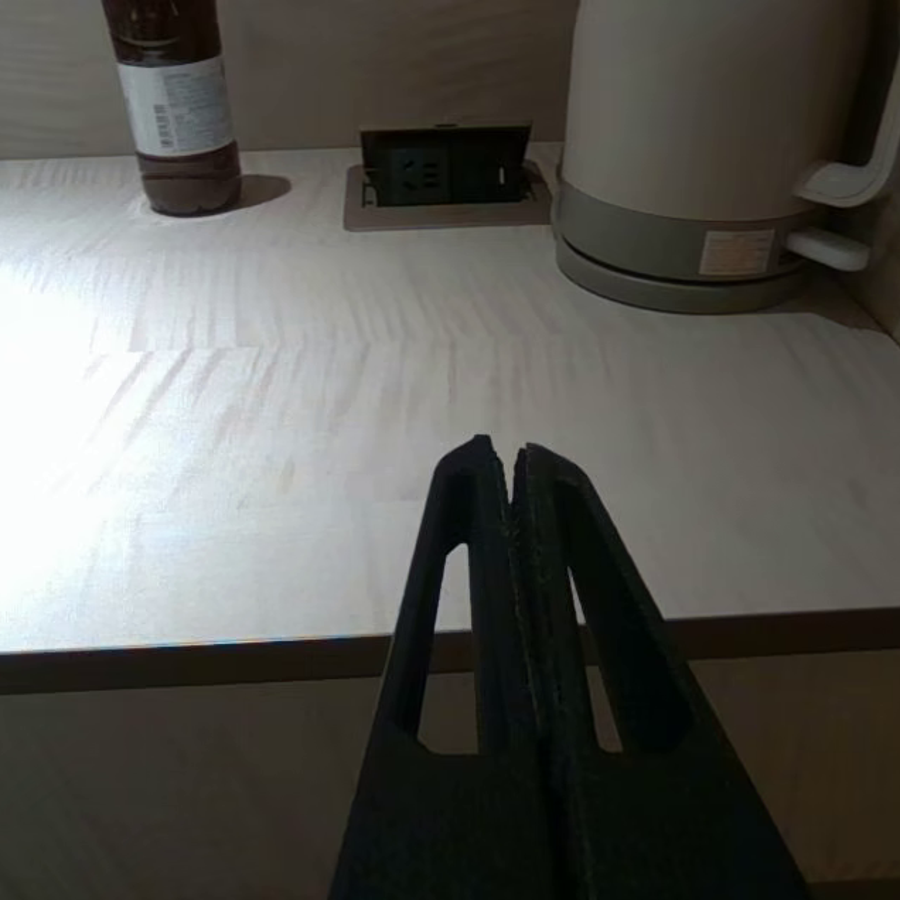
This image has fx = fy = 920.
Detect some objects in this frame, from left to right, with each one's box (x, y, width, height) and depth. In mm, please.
- brown bottle: [102, 0, 139, 217], 523 mm
- black power outlet box: [361, 125, 170, 82], 591 mm

